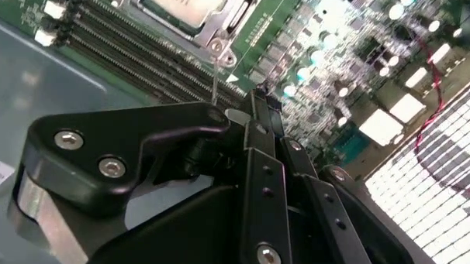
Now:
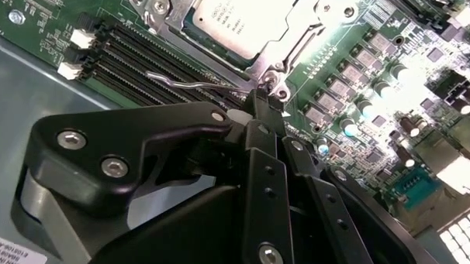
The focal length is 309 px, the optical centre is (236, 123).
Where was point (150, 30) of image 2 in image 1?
[113, 3]
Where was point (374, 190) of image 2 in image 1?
[318, 150]
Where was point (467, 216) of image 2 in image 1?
[386, 163]
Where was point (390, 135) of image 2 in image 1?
[326, 97]
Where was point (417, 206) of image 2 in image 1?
[353, 161]
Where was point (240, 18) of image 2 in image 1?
out of view
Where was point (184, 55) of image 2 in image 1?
[143, 25]
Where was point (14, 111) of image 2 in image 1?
[0, 77]
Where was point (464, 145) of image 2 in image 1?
[384, 102]
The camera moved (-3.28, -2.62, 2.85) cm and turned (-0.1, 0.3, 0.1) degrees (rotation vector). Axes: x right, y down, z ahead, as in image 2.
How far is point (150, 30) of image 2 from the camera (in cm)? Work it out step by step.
In image 1: (113, 3)
Lens distortion: small
Without the rotation = (113, 3) rotated by (0.1, -0.3, -0.1) degrees = (111, 2)
Disparity in x = 111 - 150 = -39 px
Pixels from centre = 111 - 236 = -125 px
Depth = (focal length * move right - pixels from centre * move ahead) / disparity = (309 * (-3.28) - (-125) * 2.85) / (-39) = (-1013.52 - (-356.25)) / (-39) = -657.27 / (-39) = 16.9 cm
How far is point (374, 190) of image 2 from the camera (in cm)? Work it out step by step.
In image 1: (318, 150)
Lens distortion: small
Without the rotation = (318, 150) rotated by (0.1, -0.3, -0.1) degrees = (316, 149)
Disparity in x = 316 - 374 = -58 px
Pixels from centre = 316 - 236 = 80 px
Depth = (focal length * move right - pixels from centre * move ahead) / disparity = (309 * (-3.28) - 80 * 2.85) / (-58) = (-1013.52 - 228) / (-58) = -1241.52 / (-58) = 21.4 cm
